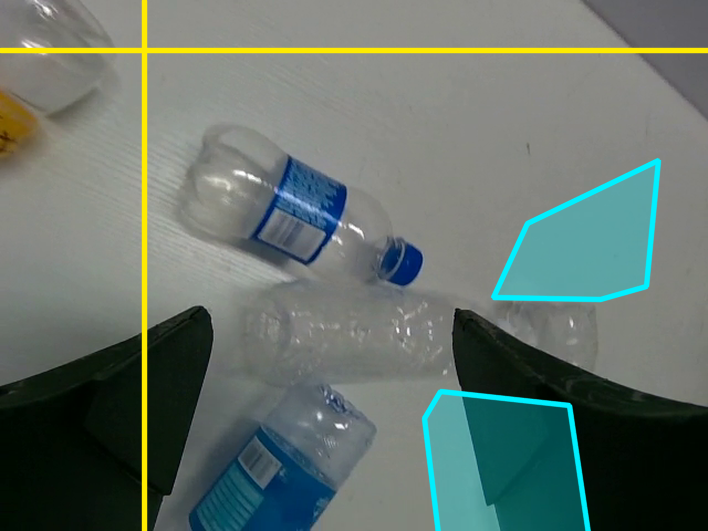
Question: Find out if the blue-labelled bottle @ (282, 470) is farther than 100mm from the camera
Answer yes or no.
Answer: Yes.

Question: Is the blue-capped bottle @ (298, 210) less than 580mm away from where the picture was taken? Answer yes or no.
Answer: Yes.

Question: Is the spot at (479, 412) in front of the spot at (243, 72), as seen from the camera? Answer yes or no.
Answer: Yes.

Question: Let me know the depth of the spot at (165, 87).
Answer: ~273mm.

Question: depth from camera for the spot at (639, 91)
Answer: ~453mm.

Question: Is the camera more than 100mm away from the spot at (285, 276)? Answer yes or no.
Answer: Yes.

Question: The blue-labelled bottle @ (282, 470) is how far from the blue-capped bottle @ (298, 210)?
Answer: ~146mm.

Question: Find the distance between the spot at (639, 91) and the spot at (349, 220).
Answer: ~397mm.

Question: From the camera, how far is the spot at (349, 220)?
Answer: ~260mm.

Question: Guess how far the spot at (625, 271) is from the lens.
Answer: ~441mm.

